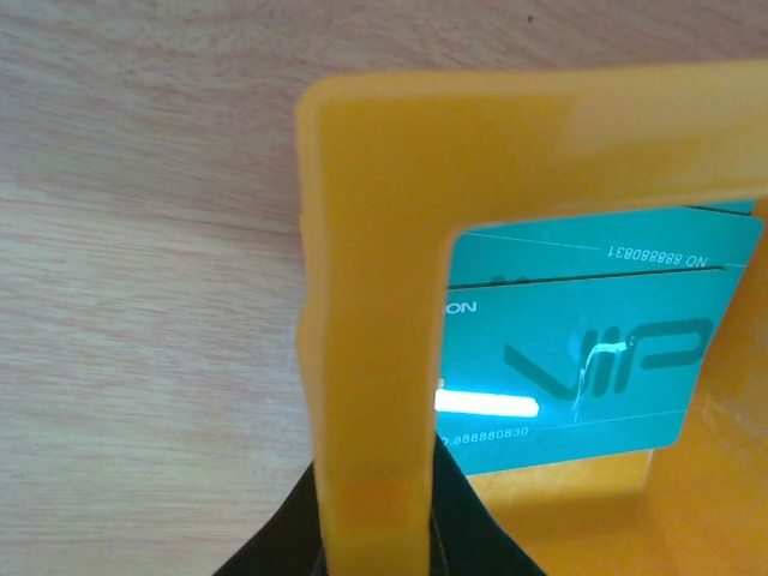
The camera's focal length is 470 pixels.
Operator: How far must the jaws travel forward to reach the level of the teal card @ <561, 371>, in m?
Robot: 0.025 m or so.
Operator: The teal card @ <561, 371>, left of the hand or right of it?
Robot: Hmm, right.
